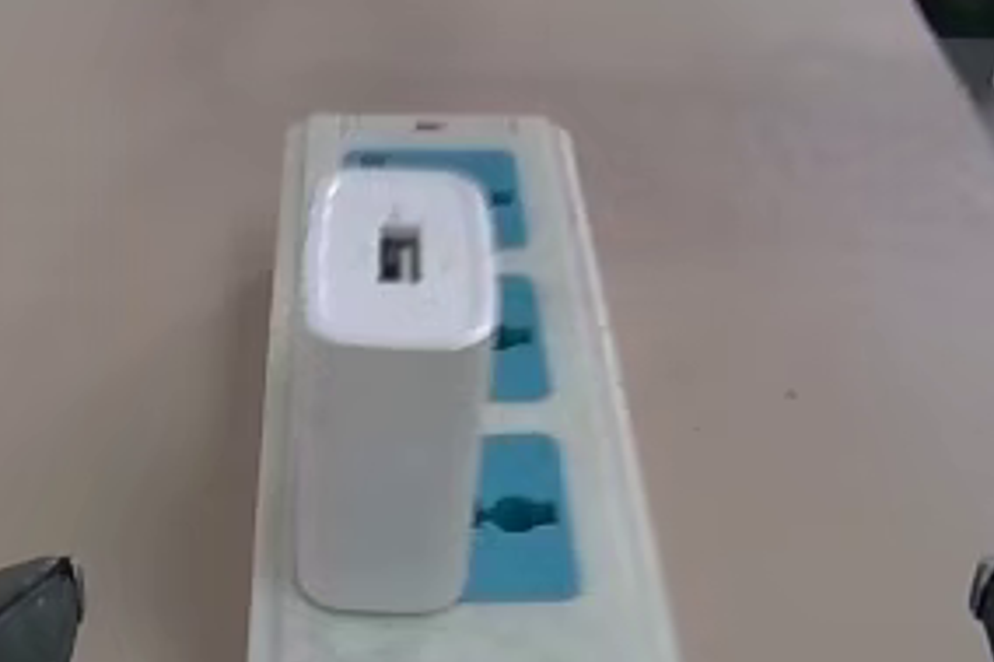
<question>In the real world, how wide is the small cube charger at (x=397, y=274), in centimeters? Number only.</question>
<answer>2.1</answer>
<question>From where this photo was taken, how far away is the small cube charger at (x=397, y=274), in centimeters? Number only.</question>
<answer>16.0</answer>
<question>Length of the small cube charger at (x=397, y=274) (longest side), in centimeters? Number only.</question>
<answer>5.5</answer>
